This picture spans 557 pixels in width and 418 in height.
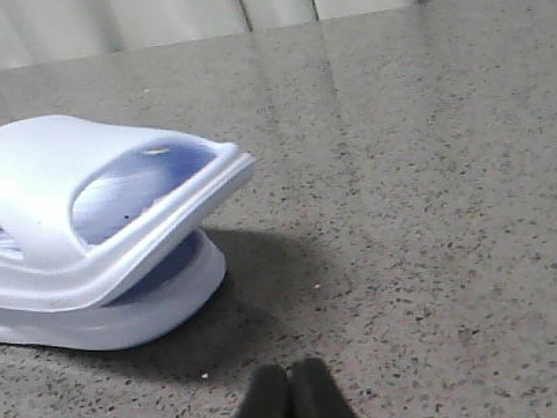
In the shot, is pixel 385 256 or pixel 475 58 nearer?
pixel 385 256

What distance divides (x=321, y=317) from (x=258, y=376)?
0.575ft

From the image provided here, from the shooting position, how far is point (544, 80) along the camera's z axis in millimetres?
403

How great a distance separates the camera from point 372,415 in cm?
22.8

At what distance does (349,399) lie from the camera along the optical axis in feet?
0.779

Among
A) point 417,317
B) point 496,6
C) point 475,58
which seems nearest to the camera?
point 417,317

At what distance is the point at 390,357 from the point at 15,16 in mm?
679

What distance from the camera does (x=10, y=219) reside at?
26.4 centimetres

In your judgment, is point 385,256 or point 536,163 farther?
point 536,163

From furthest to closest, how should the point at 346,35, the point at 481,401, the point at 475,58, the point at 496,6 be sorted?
the point at 346,35 → the point at 496,6 → the point at 475,58 → the point at 481,401

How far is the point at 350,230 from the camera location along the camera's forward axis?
0.328 meters

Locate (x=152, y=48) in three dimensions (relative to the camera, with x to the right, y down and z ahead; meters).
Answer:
(-0.136, -0.173, 0.726)

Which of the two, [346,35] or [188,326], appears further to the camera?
[346,35]

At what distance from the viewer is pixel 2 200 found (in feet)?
0.877

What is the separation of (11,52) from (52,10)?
0.303ft

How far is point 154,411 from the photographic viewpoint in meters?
0.260

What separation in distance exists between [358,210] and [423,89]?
0.452 ft

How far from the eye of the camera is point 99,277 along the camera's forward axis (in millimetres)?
249

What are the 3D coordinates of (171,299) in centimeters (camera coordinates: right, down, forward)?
(-4.7, 3.9, 28.7)

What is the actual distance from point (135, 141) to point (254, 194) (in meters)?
0.119

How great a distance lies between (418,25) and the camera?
1.798 feet

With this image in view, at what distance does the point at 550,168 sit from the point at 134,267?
207 millimetres

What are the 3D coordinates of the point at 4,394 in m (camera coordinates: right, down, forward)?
(-0.122, 0.083, 0.297)
